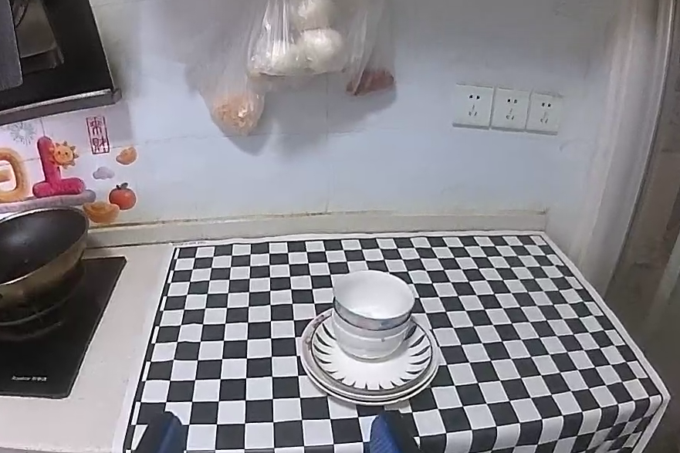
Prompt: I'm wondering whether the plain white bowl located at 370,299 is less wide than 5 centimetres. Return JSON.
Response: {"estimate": false}

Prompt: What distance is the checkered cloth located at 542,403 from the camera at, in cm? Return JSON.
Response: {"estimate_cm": 57.9}

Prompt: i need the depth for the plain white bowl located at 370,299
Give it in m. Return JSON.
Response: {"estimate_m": 0.611}

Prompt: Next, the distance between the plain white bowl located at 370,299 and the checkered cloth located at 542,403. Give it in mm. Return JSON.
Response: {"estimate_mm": 298}

